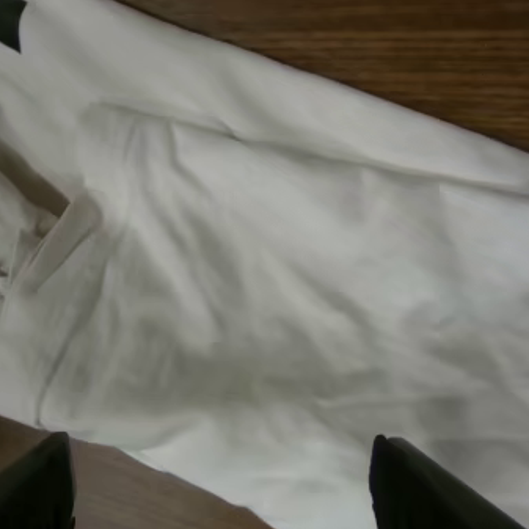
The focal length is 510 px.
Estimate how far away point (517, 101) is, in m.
0.16
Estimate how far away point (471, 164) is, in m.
0.16
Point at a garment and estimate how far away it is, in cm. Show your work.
Position in the image: (366, 289)
Edge pixels: (141, 463), (283, 67)
Apparent size = √((283 - 141)² + (463 - 67)²) = 421 px
Physical size ≈ 16.3 cm
Depth = focal length · physical size / apparent size = 510 · 16.3 / 421 = 19.7 cm
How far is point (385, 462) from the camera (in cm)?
8.8
